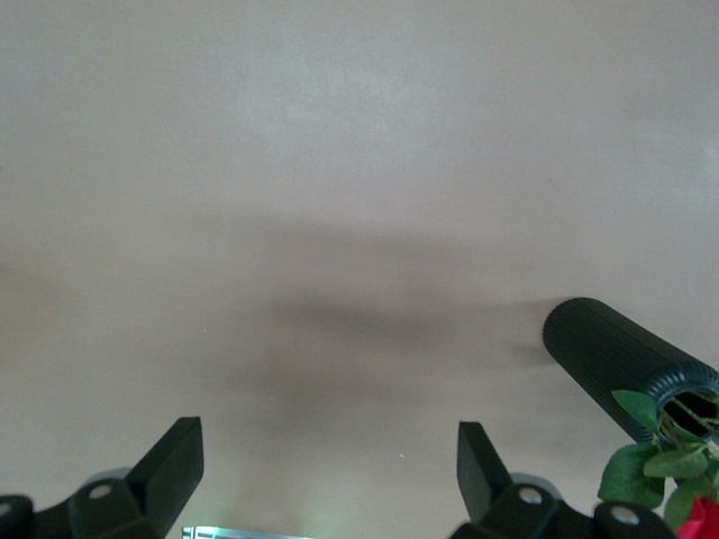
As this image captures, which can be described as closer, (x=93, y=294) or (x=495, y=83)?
(x=495, y=83)

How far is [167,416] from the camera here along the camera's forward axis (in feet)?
1.886

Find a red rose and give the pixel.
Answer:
(701, 521)

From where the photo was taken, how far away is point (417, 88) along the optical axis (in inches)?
18.96

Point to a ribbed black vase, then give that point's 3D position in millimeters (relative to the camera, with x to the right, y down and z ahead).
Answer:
(618,358), at (255, 87, 429)

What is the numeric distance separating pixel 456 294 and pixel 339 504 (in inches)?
13.93

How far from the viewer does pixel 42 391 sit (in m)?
0.559

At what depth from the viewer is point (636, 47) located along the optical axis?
18.90 inches

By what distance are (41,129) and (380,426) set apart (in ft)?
1.781

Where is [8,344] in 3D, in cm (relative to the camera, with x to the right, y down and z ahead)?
(-44.4, 9.2, 54.0)

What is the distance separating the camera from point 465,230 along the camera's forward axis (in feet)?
1.725

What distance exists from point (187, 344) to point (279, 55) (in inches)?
14.22

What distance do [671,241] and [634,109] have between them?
0.570ft

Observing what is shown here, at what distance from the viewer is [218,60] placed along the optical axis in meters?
0.466

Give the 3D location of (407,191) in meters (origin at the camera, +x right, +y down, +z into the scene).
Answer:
(0.053, -0.094, 0.510)

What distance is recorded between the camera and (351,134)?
0.491 m

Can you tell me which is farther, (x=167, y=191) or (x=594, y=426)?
(x=594, y=426)

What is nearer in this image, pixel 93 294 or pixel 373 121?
pixel 373 121

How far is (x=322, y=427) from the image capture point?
0.590m
